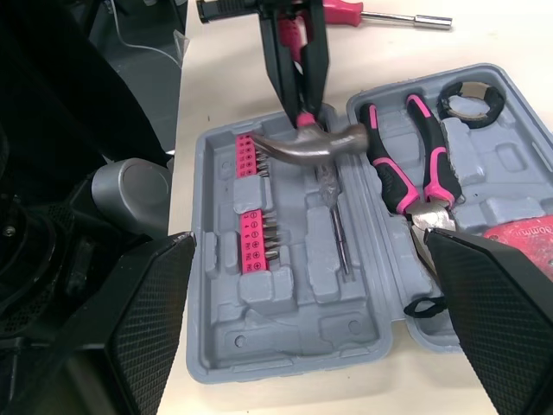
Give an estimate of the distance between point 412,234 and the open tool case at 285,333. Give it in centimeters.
10.0 centimeters
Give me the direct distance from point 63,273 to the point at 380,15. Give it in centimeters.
38.4 centimeters
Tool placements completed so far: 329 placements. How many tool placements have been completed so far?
329 placements.
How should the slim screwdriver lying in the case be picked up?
Grip it by its handle.
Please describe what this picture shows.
A robotic gripper holds a hammer above an open grey tool case containing bits, pliers and other tools on a pale table.
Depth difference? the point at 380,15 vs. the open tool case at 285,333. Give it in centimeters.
13.9 centimeters
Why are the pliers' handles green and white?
The pliers' handles are in fact pink and black.
